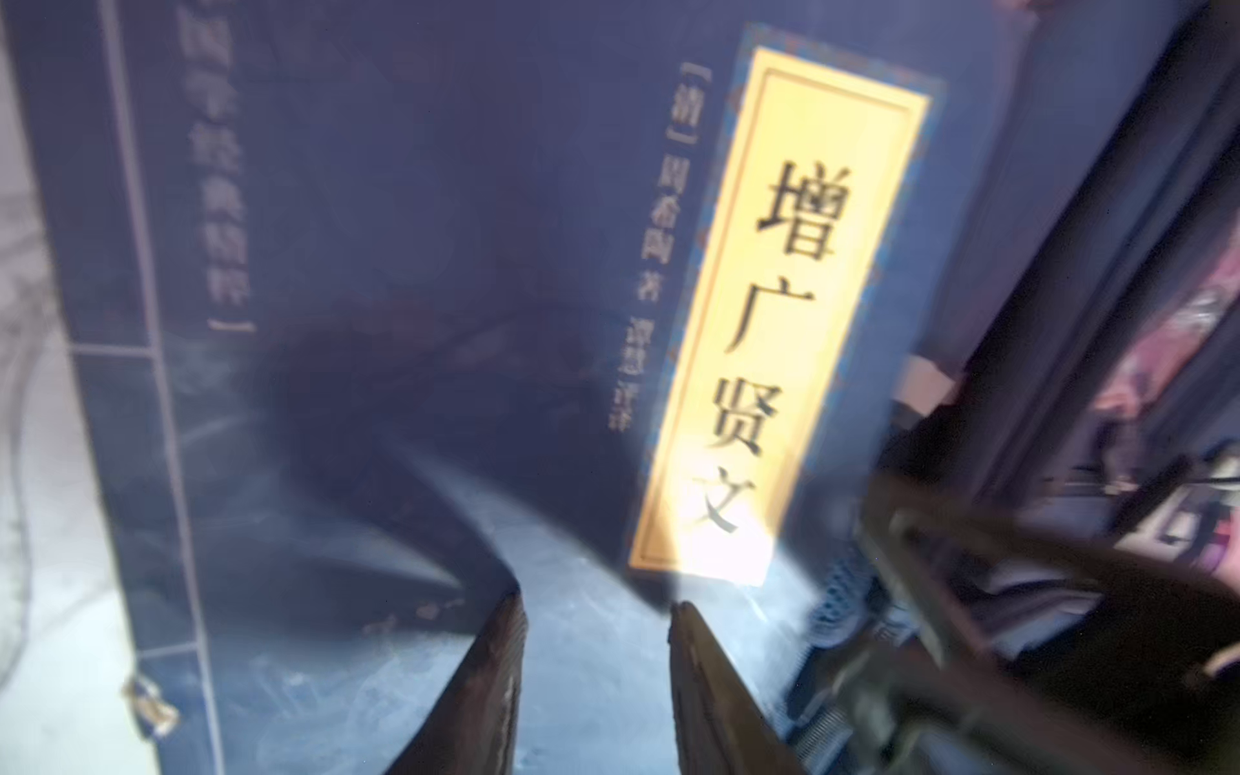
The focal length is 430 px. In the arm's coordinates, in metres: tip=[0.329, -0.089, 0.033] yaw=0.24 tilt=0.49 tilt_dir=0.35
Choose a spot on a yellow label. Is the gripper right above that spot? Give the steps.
Yellow label: at (828, 127)
Where the gripper would land: (587, 619)
Gap right in the image ≈ 0.039 m
Gap up in the image ≈ 0.091 m
Image right, in the arm's axes = (cos(yaw), sin(yaw)) = (cos(0.24), sin(0.24)) = (0.971, 0.238)
Image up, in the arm's axes = (-sin(yaw), cos(yaw)) = (-0.238, 0.971)
Move = gap right × image right + gap up × image up = 0.039 × (0.971, 0.238) + 0.091 × (-0.238, 0.971) = (0.016, 0.098) m
Goal = tip + move = (0.329, -0.089) + (0.016, 0.098) = (0.345, 0.009) m
Distance to move = √(0.016² + 0.098²) = 0.099 m
Lined up (within 0.02 m)? 0.099 ≥ 0.02, so no
